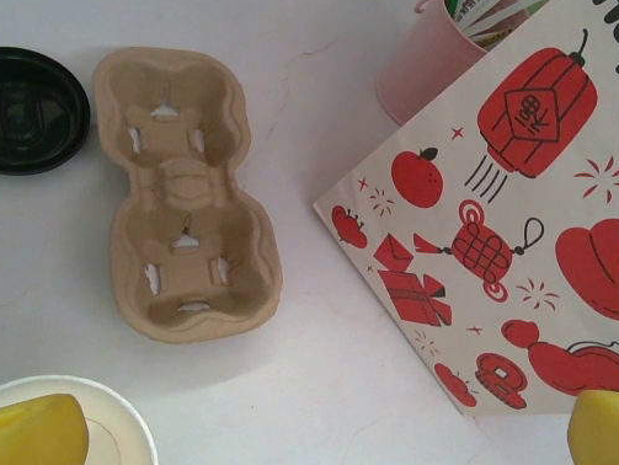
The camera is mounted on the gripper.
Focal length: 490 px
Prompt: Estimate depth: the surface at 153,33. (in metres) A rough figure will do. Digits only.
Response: 0.41

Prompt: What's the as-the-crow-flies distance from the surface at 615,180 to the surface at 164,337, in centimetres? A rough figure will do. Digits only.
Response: 24

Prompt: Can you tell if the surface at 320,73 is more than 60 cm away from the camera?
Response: No

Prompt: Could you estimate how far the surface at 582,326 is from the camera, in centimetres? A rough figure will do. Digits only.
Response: 25

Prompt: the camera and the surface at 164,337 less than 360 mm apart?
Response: Yes

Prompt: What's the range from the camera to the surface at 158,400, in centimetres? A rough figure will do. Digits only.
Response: 31

